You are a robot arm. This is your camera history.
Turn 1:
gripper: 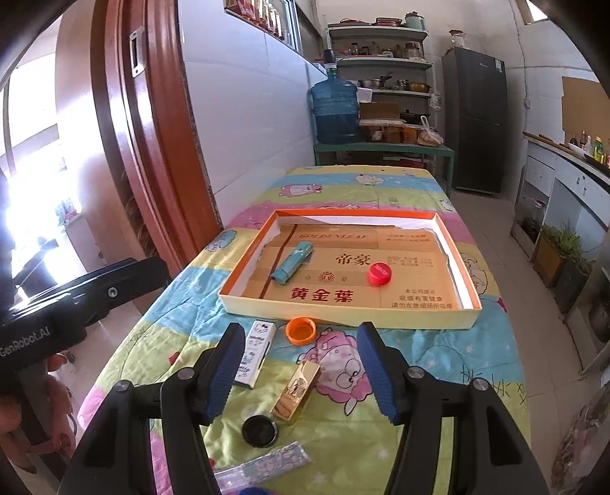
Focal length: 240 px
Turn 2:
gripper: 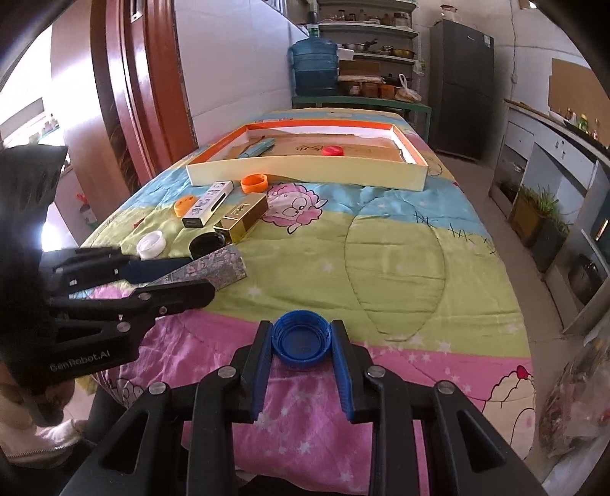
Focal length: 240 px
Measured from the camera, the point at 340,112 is 642 mm away.
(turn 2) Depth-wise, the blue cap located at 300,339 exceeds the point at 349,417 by 54 mm.
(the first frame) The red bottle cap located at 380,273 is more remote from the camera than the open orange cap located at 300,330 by 38 mm.
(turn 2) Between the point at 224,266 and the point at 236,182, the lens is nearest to the point at 224,266.
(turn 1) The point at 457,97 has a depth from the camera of 1305 mm.
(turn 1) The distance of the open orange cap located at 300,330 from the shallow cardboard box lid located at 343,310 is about 52 mm.
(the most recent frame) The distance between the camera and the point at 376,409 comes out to 64 mm.
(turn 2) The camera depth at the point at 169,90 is 311 mm.
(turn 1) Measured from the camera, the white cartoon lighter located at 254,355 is 218 mm away.
